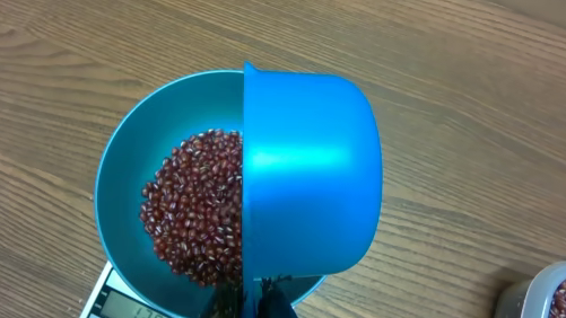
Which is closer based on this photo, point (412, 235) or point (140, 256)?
point (140, 256)

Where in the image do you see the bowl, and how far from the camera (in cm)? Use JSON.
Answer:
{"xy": [115, 169], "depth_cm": 24.1}

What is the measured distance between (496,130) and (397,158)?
0.112m

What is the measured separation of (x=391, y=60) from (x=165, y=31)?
0.240 metres

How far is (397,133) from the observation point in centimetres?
37.2

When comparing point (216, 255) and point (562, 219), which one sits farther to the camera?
point (562, 219)

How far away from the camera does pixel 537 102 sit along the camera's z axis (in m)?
0.401

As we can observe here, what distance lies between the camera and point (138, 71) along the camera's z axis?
1.184 ft

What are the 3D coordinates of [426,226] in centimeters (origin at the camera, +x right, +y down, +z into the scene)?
(13.3, 6.3, 34.7)

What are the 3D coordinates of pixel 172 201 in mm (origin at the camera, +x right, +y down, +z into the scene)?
(-84, 32, 270)

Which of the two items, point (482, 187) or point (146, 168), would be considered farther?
point (482, 187)

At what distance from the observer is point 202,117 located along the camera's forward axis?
0.292 meters

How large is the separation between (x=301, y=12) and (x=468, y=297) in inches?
12.80

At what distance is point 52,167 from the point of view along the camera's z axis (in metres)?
0.323

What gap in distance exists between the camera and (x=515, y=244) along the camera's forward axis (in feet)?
1.155

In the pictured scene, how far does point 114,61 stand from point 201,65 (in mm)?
88

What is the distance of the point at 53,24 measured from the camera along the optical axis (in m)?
0.367

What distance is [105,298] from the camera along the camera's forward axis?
0.281 metres

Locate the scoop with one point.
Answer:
(310, 175)
